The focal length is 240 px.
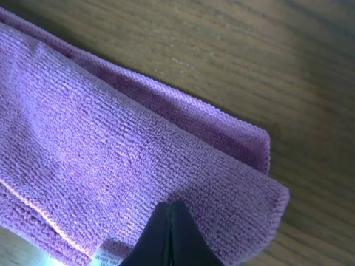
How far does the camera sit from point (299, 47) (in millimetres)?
148

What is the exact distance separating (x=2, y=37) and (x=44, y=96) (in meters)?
0.048

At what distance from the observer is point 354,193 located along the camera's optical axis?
137mm

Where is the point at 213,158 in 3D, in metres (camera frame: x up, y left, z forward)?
(-0.012, -0.016, 0.110)

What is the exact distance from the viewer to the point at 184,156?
10.8 centimetres

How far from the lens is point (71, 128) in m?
0.120

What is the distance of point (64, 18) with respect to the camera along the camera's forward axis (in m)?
0.159

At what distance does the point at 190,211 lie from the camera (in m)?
0.100

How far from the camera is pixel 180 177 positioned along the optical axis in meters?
0.104

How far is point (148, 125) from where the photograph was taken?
0.372 feet

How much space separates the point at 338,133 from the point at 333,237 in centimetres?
5.8

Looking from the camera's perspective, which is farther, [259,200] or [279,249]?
[279,249]

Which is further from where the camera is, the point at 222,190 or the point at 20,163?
the point at 20,163

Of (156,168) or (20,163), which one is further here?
(20,163)

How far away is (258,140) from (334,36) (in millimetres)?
82

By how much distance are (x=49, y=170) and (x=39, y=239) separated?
0.037 m

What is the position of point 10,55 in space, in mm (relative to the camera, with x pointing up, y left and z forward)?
(45, 95, 132)
